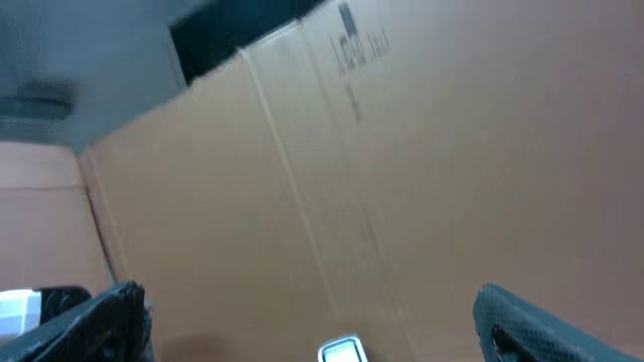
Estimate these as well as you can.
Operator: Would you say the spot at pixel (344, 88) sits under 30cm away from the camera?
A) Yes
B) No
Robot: B) No
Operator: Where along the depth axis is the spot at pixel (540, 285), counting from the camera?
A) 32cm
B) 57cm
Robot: B) 57cm
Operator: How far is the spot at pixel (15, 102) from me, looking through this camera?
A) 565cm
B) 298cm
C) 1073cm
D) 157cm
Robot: D) 157cm
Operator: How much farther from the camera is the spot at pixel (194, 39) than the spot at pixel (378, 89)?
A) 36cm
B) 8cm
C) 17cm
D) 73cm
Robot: D) 73cm
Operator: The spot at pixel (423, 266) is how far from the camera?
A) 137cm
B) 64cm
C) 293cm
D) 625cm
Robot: B) 64cm
